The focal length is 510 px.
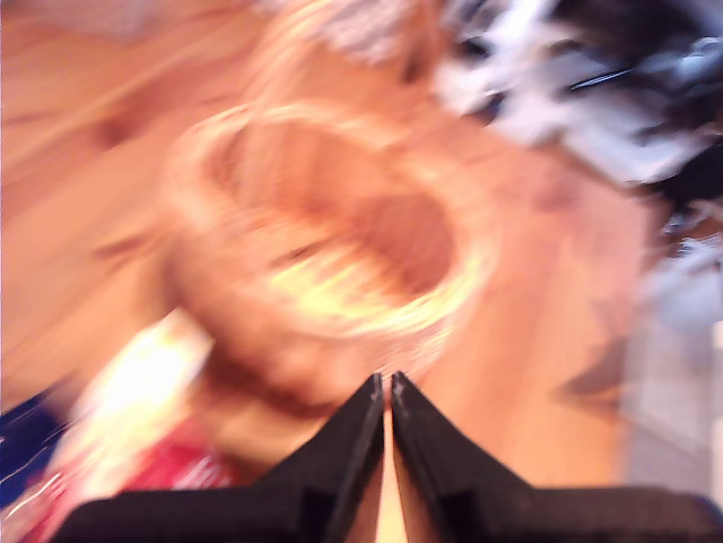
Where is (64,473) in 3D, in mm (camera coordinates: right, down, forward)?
(-165, 106, 277)

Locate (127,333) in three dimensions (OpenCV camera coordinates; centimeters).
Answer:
(-17.5, 4.0, 37.1)

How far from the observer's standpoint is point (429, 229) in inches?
16.17

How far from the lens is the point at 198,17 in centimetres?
58.8

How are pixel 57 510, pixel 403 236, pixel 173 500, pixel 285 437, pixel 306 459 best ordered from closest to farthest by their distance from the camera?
pixel 173 500 → pixel 306 459 → pixel 57 510 → pixel 285 437 → pixel 403 236

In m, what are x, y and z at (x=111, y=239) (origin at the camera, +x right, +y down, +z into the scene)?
(-0.206, -0.031, 0.410)

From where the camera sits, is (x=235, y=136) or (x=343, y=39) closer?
(x=235, y=136)

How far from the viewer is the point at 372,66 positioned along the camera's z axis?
1.977 ft

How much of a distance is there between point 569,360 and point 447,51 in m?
0.421

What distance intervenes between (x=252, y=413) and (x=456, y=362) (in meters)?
0.163

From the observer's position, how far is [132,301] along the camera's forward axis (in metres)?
0.385

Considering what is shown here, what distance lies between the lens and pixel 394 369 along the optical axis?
0.360 meters

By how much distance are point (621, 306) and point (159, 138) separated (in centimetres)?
45.5

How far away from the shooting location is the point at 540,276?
0.475 m

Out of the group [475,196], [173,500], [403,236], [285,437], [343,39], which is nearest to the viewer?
[173,500]

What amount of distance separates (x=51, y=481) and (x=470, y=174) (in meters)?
0.435

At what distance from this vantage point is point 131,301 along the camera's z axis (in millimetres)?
384

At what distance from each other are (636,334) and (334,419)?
0.432m

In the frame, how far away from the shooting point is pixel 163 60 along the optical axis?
1.765ft

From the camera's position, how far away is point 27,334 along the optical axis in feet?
1.170

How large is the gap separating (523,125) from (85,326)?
492mm

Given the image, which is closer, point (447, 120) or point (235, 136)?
point (235, 136)

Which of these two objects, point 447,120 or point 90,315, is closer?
point 90,315
